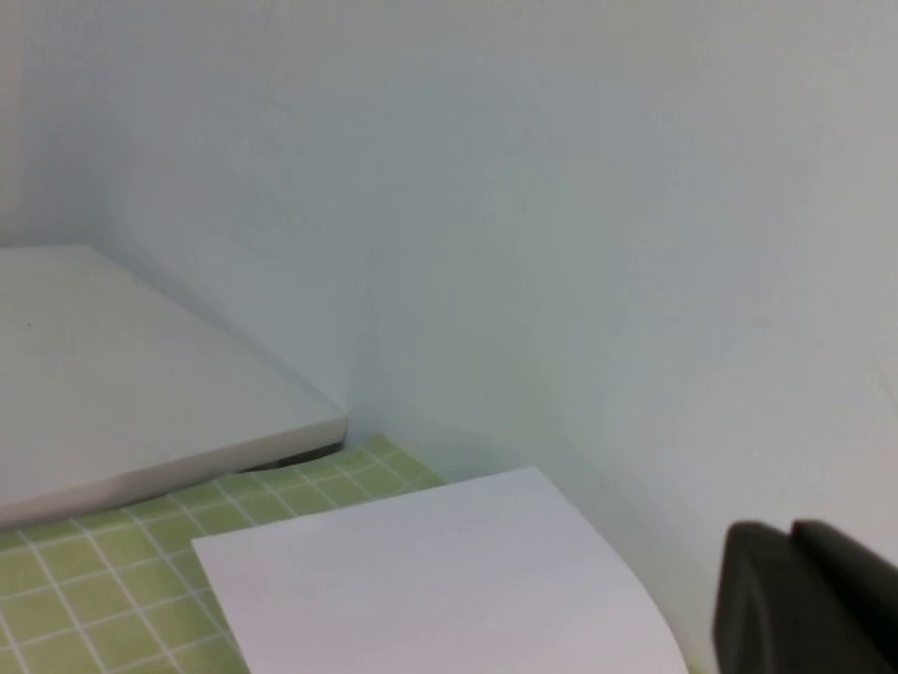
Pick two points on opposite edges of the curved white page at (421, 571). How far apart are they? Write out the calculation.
Physical size ≈ 29.8 cm
Edges: (206, 571), (629, 571)
Size in pixels = 629 − 206 = 423 px
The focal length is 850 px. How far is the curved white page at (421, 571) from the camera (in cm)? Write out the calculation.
Distance = focal length × physical size ÷ size in pixels = 850 × 29.8 ÷ 423 = 59.9 cm
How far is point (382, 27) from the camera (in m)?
0.691
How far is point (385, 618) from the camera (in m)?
0.524
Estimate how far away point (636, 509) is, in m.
0.643
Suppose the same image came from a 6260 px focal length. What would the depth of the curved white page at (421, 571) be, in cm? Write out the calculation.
Distance = focal length × physical size ÷ size in pixels = 6260 × 29.8 ÷ 423 = 441.0 cm
